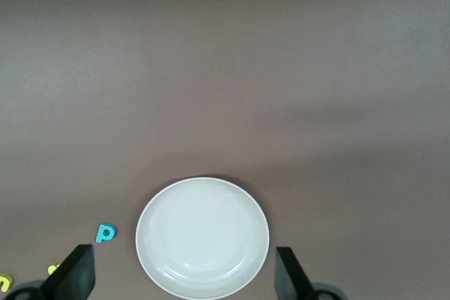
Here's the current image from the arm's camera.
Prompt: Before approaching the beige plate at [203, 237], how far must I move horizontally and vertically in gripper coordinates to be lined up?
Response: 7 mm to the right / 124 mm down

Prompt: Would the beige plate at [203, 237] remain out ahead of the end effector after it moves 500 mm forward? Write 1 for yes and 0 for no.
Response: 0

